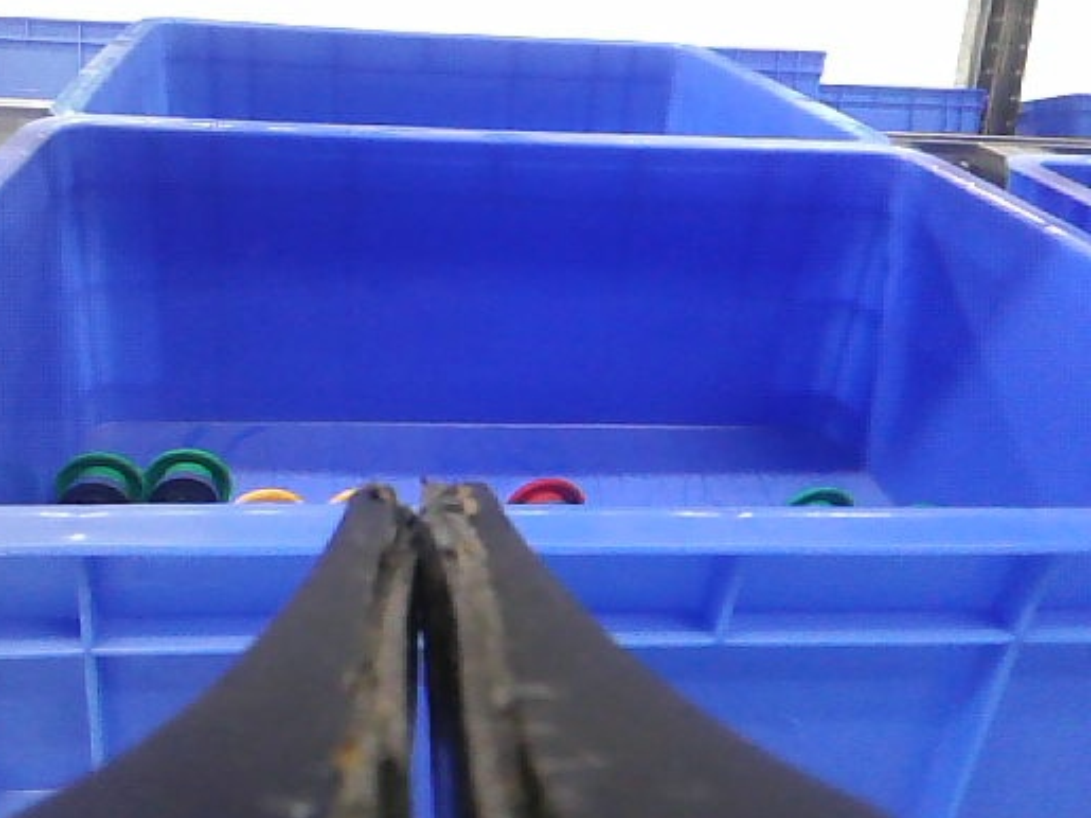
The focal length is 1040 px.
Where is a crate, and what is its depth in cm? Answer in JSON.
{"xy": [170, 66], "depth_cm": 75.6}
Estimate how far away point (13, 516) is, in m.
0.206
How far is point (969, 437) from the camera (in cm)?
46.2
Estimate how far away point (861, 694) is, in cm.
24.5
